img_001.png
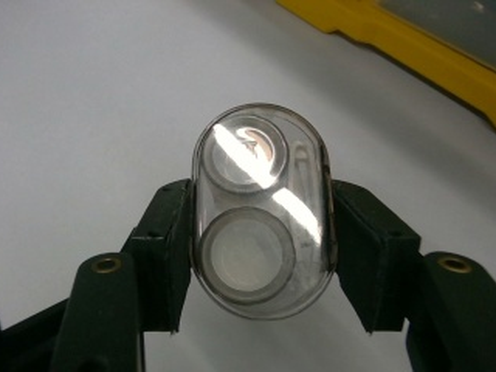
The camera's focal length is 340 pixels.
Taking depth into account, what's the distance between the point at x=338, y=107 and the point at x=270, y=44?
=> 6.6cm
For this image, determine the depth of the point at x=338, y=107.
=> 19.8cm
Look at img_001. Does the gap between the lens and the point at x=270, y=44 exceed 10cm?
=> Yes
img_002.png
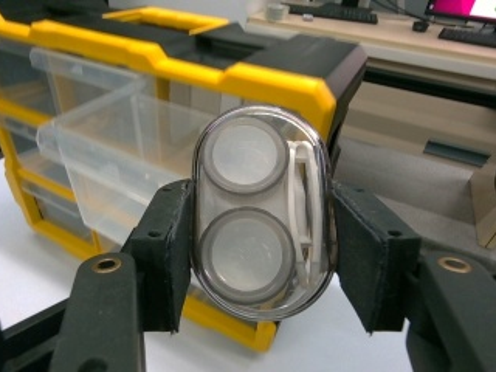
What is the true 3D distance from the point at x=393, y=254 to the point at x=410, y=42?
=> 137.1cm
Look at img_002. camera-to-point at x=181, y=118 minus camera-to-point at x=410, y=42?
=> -98.9cm
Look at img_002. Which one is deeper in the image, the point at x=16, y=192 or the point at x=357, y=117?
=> The point at x=357, y=117
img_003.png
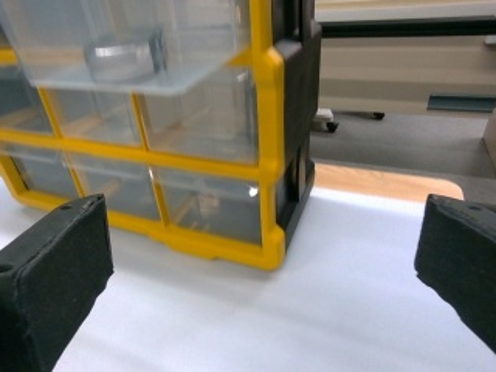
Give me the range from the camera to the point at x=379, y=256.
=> 35.1cm
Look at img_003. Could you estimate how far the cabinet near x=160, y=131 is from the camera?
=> 30.2cm
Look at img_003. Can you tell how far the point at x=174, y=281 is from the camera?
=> 33.8cm
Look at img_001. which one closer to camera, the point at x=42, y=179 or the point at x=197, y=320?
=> The point at x=197, y=320
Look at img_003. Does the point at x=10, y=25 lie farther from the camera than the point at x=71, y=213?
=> Yes
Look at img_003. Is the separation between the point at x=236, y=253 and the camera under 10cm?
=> No
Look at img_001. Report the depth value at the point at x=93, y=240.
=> 15.4cm
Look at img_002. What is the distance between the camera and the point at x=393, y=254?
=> 7.1cm
